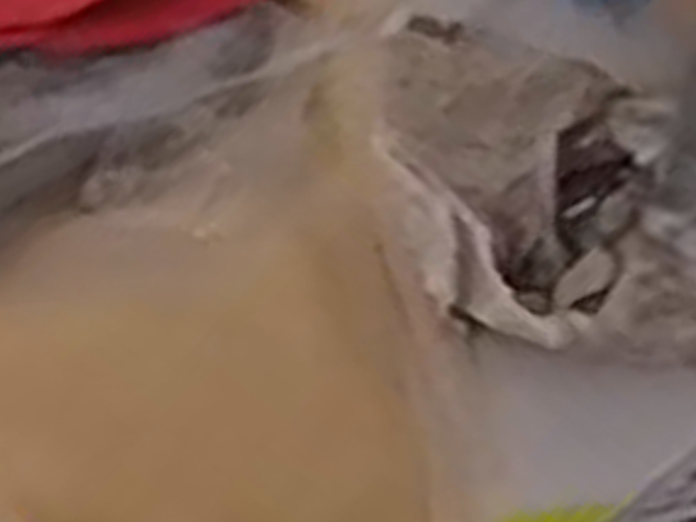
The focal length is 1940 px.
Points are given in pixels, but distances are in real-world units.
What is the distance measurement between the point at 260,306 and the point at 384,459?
94 millimetres

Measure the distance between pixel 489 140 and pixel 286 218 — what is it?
0.11 m

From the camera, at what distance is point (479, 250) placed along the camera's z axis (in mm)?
866

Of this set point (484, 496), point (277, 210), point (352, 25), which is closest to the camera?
point (484, 496)

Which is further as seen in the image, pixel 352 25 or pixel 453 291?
pixel 352 25

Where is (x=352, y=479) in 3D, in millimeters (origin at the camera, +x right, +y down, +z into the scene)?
(2, 95, 845)

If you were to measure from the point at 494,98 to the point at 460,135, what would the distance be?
0.02 metres

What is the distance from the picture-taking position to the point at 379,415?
2.840 feet

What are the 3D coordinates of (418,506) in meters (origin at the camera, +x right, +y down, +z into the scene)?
(0.031, 0.107, 0.852)

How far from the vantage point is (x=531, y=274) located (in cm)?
89.8

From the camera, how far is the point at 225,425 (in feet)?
2.74

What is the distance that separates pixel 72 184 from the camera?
997 mm

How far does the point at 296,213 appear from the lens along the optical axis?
0.96 metres

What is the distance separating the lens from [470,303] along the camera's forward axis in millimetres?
874

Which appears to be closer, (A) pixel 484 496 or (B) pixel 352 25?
(A) pixel 484 496

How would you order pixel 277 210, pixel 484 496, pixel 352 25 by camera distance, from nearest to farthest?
pixel 484 496 < pixel 277 210 < pixel 352 25

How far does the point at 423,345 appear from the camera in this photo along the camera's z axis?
35.24 inches

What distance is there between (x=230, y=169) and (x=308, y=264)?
0.282ft

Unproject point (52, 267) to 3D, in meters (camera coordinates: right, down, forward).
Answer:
(-0.144, 0.003, 0.944)

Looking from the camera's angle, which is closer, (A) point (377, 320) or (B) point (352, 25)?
(A) point (377, 320)

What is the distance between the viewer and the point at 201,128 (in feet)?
3.32

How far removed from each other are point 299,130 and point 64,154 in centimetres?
12.2

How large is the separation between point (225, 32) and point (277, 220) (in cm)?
12.1
